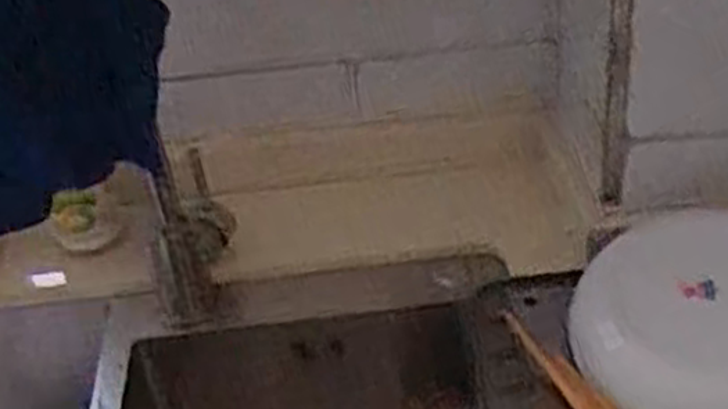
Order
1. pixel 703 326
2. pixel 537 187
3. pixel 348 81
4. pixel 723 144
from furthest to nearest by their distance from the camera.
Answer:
pixel 537 187 > pixel 348 81 > pixel 723 144 > pixel 703 326

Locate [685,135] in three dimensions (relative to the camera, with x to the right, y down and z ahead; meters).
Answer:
(0.255, -0.055, 0.827)

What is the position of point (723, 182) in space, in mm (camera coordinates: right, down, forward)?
(291, -18, 844)

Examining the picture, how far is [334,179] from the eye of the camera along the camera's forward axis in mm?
1031

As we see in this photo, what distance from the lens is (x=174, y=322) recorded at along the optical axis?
0.938 meters

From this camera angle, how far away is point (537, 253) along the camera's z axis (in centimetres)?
111.6

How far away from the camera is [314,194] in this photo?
1.042m

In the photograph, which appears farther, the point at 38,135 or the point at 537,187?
the point at 537,187

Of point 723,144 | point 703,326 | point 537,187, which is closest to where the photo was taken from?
point 703,326

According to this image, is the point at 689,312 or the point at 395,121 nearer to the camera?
the point at 689,312

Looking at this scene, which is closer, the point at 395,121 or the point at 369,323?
the point at 369,323

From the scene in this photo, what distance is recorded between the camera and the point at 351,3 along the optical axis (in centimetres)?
88.3

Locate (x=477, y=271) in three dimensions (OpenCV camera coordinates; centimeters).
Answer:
(10.0, 5.8, 92.6)

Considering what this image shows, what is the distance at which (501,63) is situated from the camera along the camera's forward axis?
0.969 metres

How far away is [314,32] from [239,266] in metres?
0.213

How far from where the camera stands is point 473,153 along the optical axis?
104.5 centimetres

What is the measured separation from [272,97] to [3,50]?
0.284 m

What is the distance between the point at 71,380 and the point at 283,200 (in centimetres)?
25.5

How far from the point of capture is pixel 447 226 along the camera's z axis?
1.094m

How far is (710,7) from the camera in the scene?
2.480 feet

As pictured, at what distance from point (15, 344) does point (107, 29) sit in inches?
14.40

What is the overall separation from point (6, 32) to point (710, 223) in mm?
504

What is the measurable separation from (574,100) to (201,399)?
443 mm
